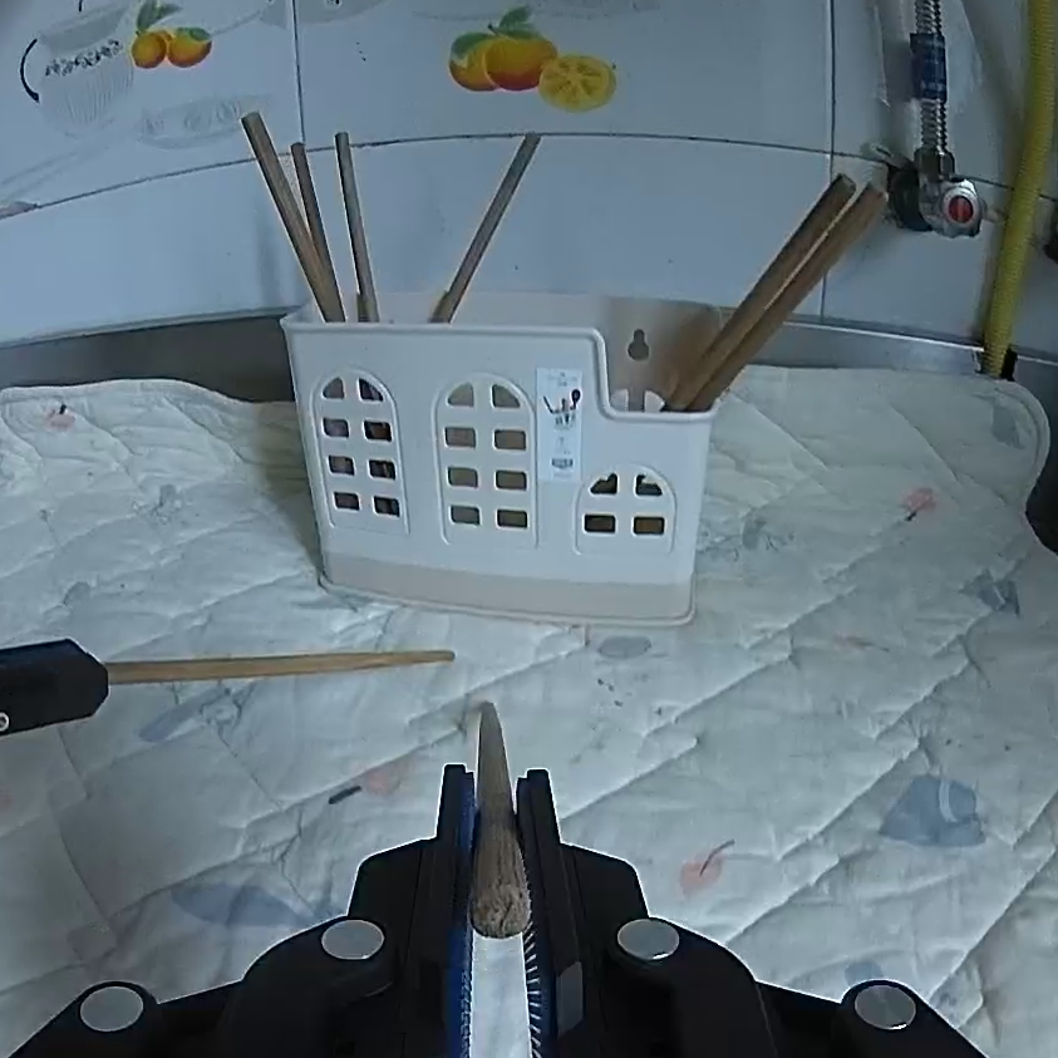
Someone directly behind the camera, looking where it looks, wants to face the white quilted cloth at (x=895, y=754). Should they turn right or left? Right.
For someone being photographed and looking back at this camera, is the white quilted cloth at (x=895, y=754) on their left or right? Left.
